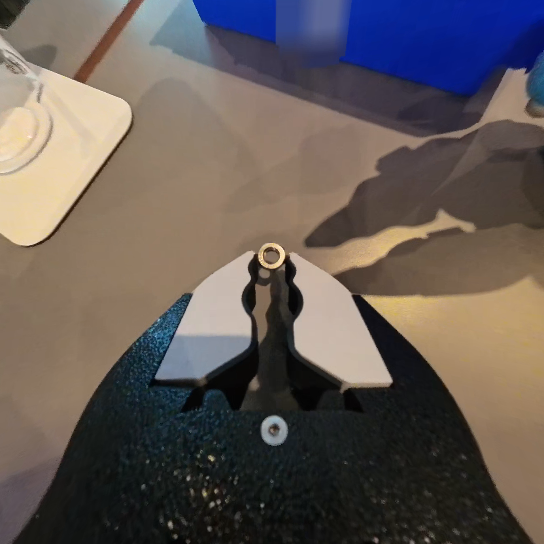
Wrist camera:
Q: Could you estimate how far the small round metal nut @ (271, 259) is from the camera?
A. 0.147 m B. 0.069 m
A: A
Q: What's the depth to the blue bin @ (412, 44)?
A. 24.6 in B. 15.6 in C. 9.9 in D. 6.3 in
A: D
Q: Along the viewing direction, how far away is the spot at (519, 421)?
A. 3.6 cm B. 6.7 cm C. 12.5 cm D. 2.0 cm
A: C
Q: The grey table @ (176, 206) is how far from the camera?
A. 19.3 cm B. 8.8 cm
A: A
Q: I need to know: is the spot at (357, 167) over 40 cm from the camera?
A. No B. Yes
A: A
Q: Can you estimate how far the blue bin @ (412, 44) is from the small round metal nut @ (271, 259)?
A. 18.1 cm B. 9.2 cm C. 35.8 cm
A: A
